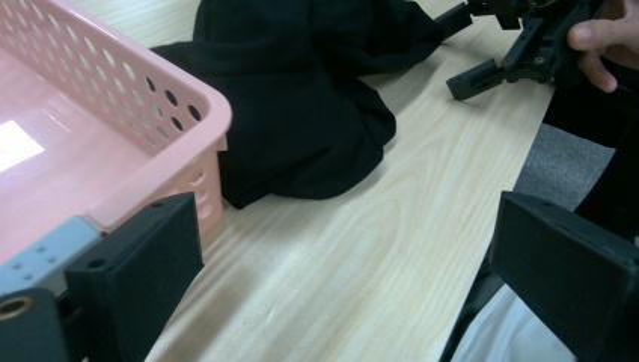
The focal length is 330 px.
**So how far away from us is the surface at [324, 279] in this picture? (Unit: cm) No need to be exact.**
18 cm.

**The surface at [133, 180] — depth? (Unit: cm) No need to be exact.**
11 cm.

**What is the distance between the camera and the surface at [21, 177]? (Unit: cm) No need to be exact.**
19 cm.

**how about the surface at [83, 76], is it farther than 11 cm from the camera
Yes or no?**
Yes.

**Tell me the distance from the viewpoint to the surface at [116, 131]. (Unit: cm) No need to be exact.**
22 cm.

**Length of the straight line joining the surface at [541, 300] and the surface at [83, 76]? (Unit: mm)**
245 mm.

